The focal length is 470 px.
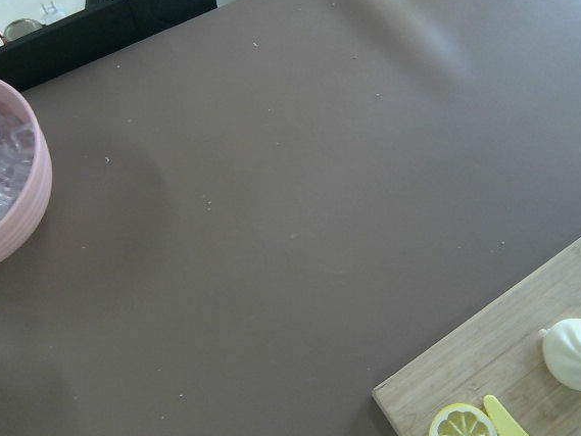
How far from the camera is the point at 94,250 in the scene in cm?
46.8

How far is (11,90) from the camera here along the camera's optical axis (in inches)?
16.61

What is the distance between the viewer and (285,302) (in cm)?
44.6

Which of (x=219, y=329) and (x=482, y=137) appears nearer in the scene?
(x=219, y=329)

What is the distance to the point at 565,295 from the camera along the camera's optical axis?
43.3 cm

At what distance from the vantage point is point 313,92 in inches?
21.29

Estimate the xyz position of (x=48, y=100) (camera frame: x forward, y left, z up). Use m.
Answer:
(0.539, 0.271, 0.132)

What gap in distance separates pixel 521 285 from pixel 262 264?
244mm

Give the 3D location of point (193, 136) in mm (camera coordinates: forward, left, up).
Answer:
(518, 105, 89)

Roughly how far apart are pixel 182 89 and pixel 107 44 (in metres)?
0.12

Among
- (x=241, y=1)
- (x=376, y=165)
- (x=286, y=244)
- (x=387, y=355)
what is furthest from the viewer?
(x=241, y=1)

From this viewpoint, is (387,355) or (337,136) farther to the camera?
(337,136)

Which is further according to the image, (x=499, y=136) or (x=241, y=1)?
(x=241, y=1)

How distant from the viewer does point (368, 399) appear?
0.41 m

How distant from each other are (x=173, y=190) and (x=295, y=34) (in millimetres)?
246

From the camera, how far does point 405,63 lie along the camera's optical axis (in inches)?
21.89

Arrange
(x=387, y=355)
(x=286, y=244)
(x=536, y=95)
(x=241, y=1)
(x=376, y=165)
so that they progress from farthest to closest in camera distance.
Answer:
(x=241, y=1), (x=536, y=95), (x=376, y=165), (x=286, y=244), (x=387, y=355)

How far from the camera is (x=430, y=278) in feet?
1.49

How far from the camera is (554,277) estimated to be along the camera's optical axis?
0.44m

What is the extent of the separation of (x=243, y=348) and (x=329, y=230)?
0.14 m

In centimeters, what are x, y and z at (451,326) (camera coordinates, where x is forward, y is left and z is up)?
(43.6, -14.9, -10.0)

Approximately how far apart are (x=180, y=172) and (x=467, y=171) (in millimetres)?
303

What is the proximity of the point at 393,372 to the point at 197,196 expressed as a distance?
25.5cm
